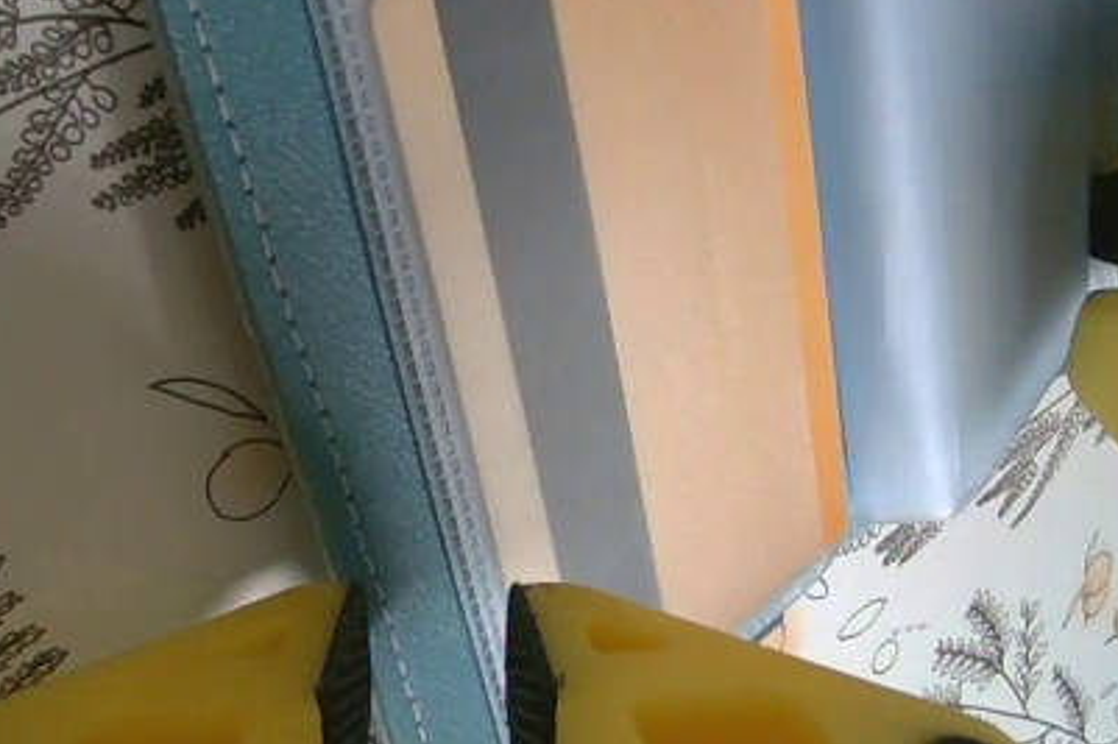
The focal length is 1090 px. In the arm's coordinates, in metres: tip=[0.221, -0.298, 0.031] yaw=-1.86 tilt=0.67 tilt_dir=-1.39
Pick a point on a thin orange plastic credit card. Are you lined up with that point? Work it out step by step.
Thin orange plastic credit card: at (637, 232)
Spot straight below the gripper: (397, 597)
Error right in the image ≈ 0.028 m
Error up in the image ≈ 0.031 m
Image right, in the arm's axes = (cos(yaw), sin(yaw)) = (cos(-1.86), sin(-1.86)) = (-0.285, -0.958)
Image up, in the arm's axes = (-sin(yaw), cos(yaw)) = (0.958, -0.285)
Move = error right × image right + error up × image up = 0.028 × (-0.285, -0.958) + 0.031 × (0.958, -0.285) = (0.022, -0.036) m
Target = tip + move = (0.221, -0.298) + (0.022, -0.036) = (0.243, -0.334) m
Distance to move = √(0.022² + (-0.036)²) = 0.042 m
Lined up (within 0.02 m)? 0.042 ≥ 0.02, so no
